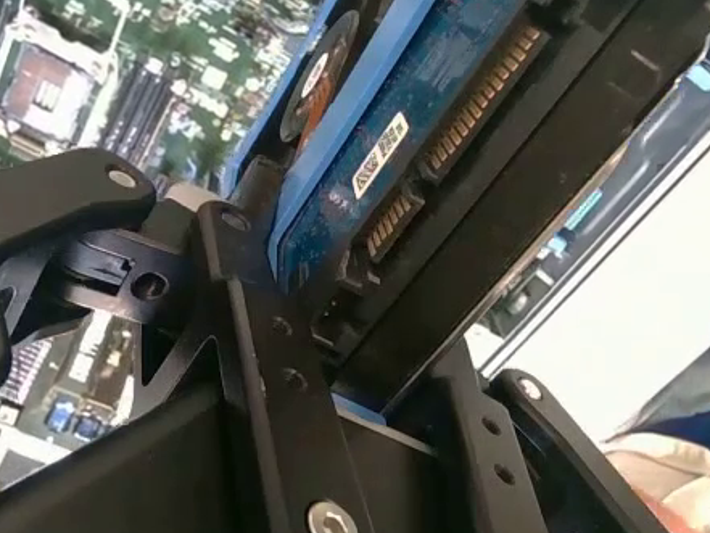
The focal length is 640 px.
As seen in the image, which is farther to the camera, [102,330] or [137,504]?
[102,330]

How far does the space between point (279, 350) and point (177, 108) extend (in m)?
0.398

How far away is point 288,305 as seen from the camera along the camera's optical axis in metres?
0.100

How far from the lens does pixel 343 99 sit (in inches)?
4.98

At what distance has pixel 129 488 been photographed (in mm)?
66

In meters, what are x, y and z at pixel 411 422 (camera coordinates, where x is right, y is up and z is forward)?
(0.009, -0.026, 0.111)

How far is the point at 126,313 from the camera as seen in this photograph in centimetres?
10.9

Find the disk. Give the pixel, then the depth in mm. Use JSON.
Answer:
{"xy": [425, 148], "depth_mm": 98}

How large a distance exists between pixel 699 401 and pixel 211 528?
122.7 centimetres

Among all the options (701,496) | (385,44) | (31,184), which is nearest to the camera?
(31,184)

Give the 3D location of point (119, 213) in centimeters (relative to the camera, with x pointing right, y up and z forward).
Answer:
(-3.8, 0.9, 10.0)

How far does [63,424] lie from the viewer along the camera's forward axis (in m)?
0.417

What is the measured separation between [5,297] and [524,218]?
77 mm

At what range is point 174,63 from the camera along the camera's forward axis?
43.0 centimetres

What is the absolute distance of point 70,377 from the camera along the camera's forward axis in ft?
1.468

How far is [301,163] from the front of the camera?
0.435 feet

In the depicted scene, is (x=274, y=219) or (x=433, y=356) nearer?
(x=433, y=356)

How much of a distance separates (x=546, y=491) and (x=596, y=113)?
0.203 ft
